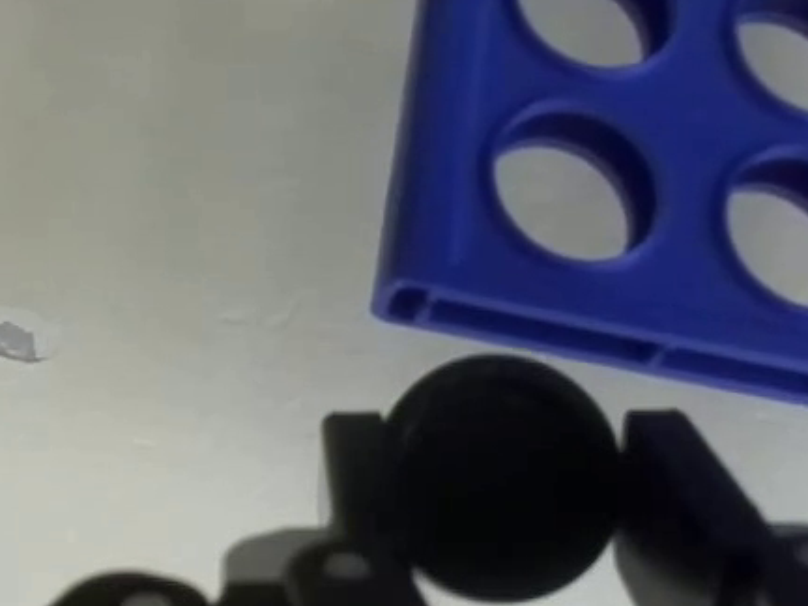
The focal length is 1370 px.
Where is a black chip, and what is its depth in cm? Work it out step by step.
Location: (504, 485)
Edge pixels: (494, 603), (507, 356)
Apparent span = √((507 - 494)² + (603 - 356)²) = 247 px
True span ≈ 3.0 cm
Depth = focal length × true span / apparent span = 1370 × 3.0 / 247 = 16.6 cm
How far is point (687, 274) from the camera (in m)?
0.19
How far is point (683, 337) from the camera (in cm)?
19.0
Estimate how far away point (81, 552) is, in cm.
30.3
